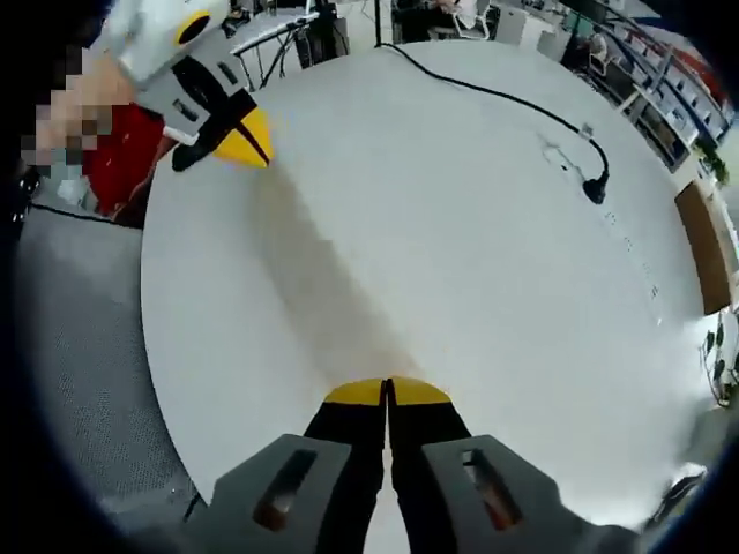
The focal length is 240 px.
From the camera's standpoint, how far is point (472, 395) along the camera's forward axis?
16.2 centimetres

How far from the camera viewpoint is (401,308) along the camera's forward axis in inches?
7.54

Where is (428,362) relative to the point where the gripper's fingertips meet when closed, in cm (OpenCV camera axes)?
(2.5, 1.5, 4.7)

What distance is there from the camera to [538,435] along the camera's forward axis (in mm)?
140

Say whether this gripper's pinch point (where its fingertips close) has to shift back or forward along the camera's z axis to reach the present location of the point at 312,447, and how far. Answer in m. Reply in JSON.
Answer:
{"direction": "back", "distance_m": 0.073}

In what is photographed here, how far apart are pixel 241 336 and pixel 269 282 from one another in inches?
2.23

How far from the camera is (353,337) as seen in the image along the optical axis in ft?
0.607

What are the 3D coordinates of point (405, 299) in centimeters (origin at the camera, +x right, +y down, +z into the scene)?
(2.0, 2.3, 19.4)

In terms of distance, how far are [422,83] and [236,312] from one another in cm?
42.5

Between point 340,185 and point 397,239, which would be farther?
point 340,185

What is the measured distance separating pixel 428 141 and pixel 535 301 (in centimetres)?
21.2

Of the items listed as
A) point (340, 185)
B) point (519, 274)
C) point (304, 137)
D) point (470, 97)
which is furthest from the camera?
point (470, 97)

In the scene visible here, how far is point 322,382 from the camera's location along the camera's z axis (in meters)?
0.172

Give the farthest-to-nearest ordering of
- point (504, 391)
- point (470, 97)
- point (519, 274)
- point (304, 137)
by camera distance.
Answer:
1. point (470, 97)
2. point (304, 137)
3. point (519, 274)
4. point (504, 391)

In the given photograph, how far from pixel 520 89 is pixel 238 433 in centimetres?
66.8

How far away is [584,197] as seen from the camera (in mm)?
226

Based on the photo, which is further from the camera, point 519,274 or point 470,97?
point 470,97

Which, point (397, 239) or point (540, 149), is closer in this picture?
point (397, 239)

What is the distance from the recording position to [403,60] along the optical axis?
1.195 ft

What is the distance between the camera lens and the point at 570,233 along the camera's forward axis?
0.208 m

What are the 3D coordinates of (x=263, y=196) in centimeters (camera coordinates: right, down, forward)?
(-13.1, -8.2, 24.3)

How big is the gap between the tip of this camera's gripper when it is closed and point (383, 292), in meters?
0.079

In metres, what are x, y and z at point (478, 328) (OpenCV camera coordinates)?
(0.078, 0.047, 0.182)

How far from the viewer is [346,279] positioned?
203 millimetres

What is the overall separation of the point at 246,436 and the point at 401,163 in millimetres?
311

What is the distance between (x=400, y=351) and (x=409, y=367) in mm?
15

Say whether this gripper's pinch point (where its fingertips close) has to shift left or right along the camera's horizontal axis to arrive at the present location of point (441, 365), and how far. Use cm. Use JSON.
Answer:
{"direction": "right", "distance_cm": 3.5}
